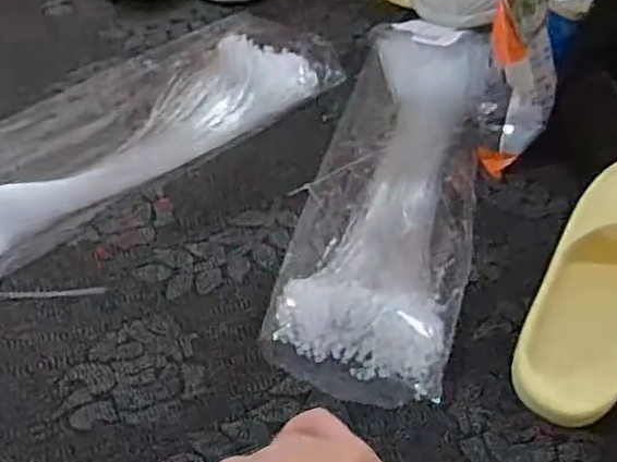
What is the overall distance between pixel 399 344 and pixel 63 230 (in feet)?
0.957

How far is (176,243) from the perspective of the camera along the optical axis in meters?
0.593

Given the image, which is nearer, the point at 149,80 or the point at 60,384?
the point at 60,384

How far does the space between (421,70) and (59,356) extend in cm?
46.0

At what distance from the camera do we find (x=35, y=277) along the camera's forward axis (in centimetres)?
55.5

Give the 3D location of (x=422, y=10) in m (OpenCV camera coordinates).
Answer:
(0.133, -0.251, 0.835)

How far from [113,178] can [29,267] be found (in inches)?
4.36

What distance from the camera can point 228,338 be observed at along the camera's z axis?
1.726ft

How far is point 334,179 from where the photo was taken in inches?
25.05

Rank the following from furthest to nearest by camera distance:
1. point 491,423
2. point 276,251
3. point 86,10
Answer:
point 86,10
point 276,251
point 491,423

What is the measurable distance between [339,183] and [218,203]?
108mm

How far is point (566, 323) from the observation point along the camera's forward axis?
496mm

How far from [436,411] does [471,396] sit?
0.108ft

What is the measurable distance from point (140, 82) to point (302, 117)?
0.162 metres

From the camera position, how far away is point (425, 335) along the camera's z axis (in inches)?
19.54

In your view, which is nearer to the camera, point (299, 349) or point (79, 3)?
point (299, 349)

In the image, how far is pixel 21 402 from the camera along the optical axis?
18.98 inches

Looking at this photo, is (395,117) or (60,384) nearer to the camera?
(60,384)

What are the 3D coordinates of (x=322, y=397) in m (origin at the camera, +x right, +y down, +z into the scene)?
(0.010, 0.119, 0.490)

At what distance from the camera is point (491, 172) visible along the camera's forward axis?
0.666 metres

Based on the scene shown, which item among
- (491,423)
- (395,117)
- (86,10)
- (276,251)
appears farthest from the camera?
(86,10)

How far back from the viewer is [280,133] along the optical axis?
0.689 meters

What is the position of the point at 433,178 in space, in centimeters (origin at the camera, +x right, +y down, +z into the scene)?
(11.4, -4.6, 64.0)
